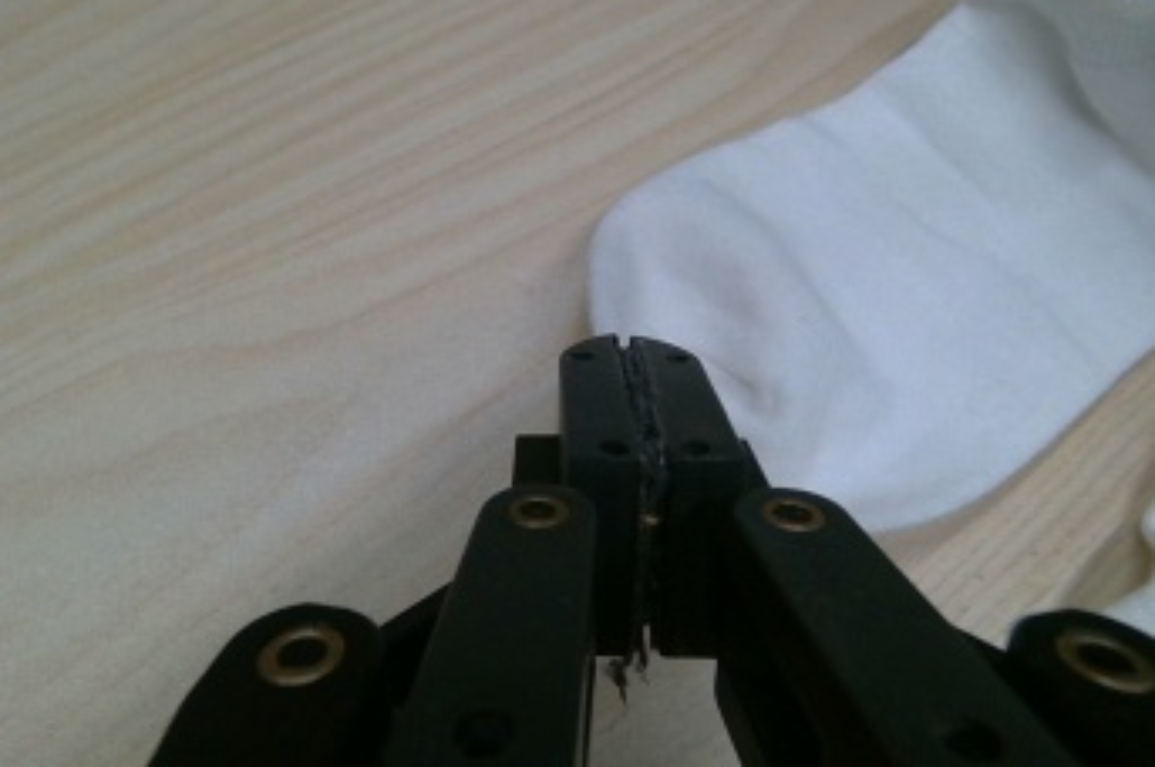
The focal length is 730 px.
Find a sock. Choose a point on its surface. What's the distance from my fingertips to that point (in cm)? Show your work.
Where the fingertips would meet: at (624, 412), depth ~ 11.4 cm
Sock: at (917, 264), depth ~ 14.5 cm
Ahead = object depth - fingertip depth = 14.5 - 11.4 = 3.1 cm
Right of the fingertips ~ 6.1 cm
Down from the fingertips ~ -2.7 cm
Straight-line distance = sqrt(ahead**2 + right**2 + down**2) = sqrt(3.1**2 + 6.1**2 + (-2.7)**2) = 7.4 cm
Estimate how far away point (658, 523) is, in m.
0.079
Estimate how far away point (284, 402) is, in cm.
12.5
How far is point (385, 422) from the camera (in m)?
0.125
